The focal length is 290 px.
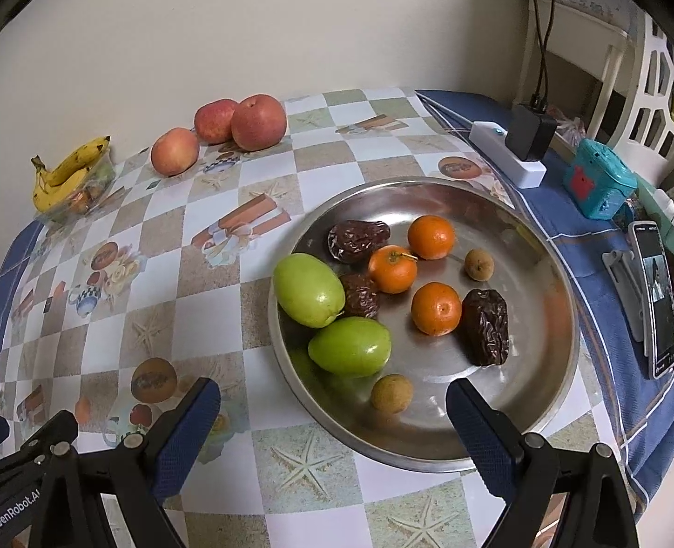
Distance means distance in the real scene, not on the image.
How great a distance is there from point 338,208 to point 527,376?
0.20 metres

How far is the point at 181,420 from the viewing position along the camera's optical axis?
72 millimetres

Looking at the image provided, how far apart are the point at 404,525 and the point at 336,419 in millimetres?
89

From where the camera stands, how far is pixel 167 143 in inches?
11.96

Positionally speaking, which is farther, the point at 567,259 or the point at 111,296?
the point at 111,296

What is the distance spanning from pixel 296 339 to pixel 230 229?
0.14m

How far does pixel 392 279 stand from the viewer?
0.20 meters

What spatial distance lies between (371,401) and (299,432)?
0.05m

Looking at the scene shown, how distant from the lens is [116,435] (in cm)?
15.7

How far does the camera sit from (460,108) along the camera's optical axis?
0.40m

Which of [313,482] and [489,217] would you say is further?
[489,217]

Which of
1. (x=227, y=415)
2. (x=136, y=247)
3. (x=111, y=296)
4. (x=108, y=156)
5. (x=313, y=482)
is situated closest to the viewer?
(x=313, y=482)

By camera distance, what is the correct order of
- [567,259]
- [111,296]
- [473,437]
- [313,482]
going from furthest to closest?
[111,296] → [567,259] → [313,482] → [473,437]

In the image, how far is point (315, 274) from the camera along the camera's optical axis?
167 millimetres

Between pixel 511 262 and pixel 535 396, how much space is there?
0.12 metres

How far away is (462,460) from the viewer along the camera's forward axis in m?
0.12

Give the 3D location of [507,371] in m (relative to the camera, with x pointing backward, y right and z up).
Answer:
(-0.173, 0.126, -0.068)

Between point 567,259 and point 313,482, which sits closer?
point 313,482

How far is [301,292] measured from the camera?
0.538ft

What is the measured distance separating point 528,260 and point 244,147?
0.34 metres

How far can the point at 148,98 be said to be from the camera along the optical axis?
0.35 meters

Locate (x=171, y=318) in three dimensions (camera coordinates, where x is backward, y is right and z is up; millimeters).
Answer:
(-219, -145, -36)

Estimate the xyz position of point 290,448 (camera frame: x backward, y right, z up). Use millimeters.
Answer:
(-158, -30, -112)
